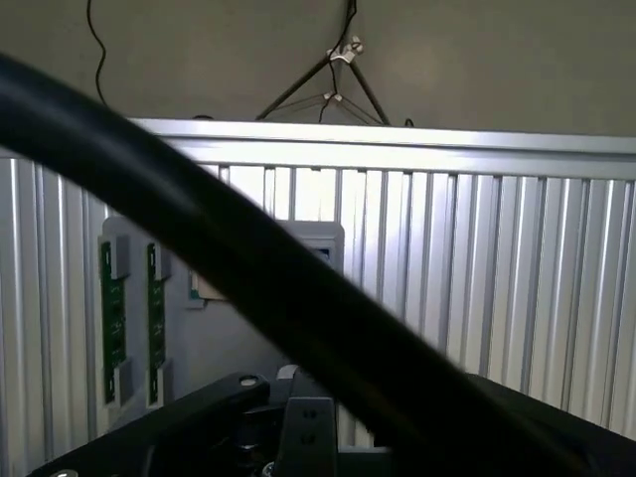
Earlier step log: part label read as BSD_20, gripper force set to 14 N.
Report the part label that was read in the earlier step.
The part label was read as BSD_20.

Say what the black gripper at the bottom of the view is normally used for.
Grasping and holding objects

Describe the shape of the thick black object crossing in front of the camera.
It is long and tube-like with a slight curve.

Order the spot at pixel 238,108 and the spot located at 229,328 by distance to the camera: which is closest?
The spot located at 229,328.

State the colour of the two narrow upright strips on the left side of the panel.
The two narrow strips are green.

